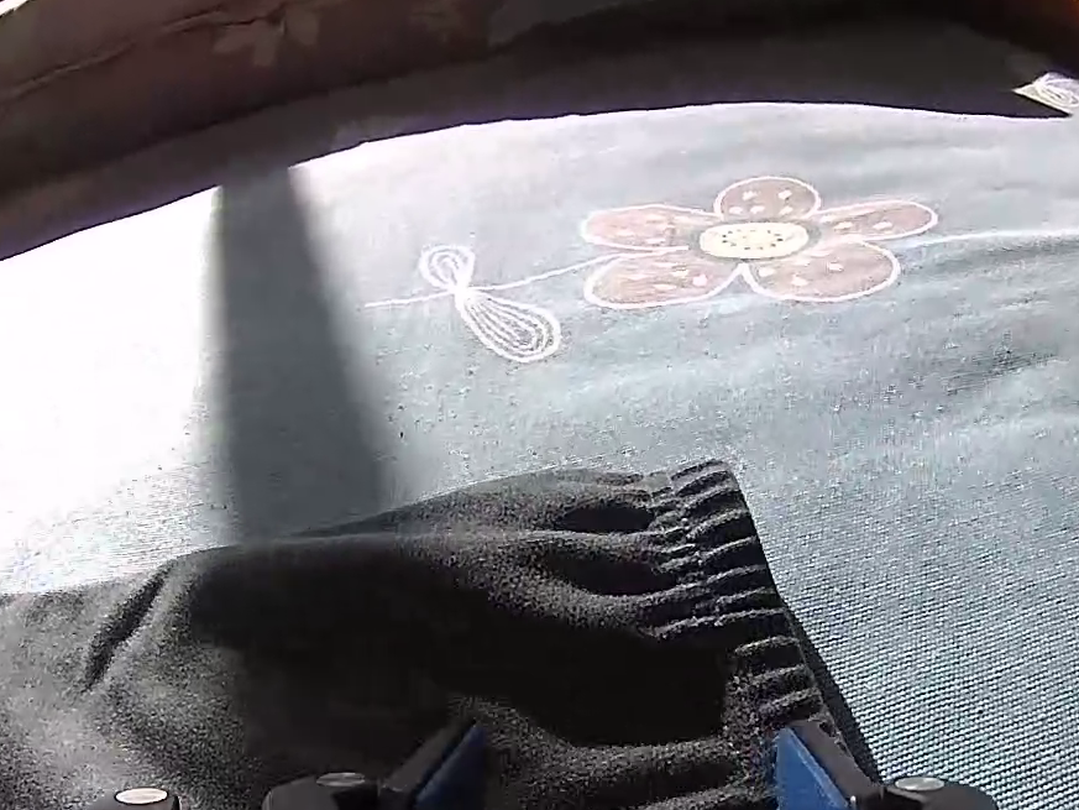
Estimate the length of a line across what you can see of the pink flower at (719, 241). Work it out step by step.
Actual span ≈ 12.2 cm
Edges: (604, 246), (913, 235)
Span in the image = √((913 − 604)² + (246 − 235)²) = 309 px
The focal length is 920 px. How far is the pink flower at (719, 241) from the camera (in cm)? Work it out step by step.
Depth = focal length × actual span ÷ span in the image = 920 × 12.2 ÷ 309 = 36.3 cm
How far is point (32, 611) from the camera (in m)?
0.213
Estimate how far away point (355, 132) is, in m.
0.555
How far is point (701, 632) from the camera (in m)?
0.159
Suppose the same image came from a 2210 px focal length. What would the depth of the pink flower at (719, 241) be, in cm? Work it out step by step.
Depth = focal length × actual span ÷ span in the image = 2210 × 12.2 ÷ 309 = 87.3 cm
